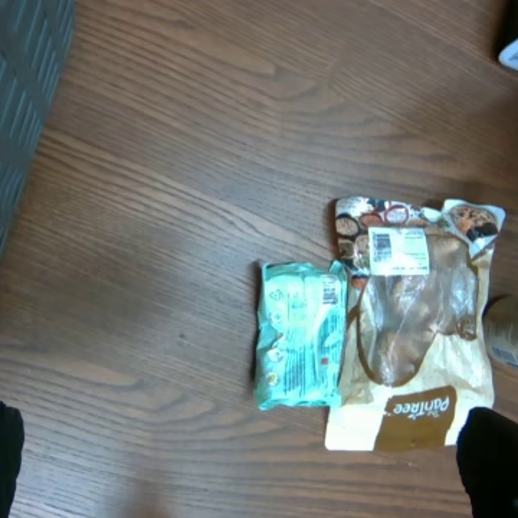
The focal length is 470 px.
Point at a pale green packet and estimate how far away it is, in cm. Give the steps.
Position in the image: (304, 288)
Edge pixels: (297, 406), (304, 264)
Apparent span = sqrt((304 - 297)^2 + (406 - 264)^2) = 142 px
True span ≈ 11.5 cm
Depth = focal length * true span / apparent span = 470 * 11.5 / 142 = 38.1 cm
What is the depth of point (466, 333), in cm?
41.3
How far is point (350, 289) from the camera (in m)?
0.40
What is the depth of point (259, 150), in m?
0.39
